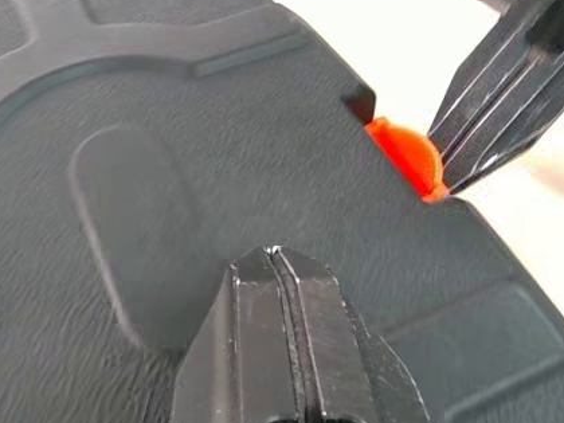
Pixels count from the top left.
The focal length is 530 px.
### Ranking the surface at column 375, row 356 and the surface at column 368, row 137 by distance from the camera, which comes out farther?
the surface at column 368, row 137

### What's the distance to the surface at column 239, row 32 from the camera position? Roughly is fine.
14 cm

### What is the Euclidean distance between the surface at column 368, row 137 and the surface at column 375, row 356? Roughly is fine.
7 cm

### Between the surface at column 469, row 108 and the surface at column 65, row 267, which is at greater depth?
the surface at column 469, row 108

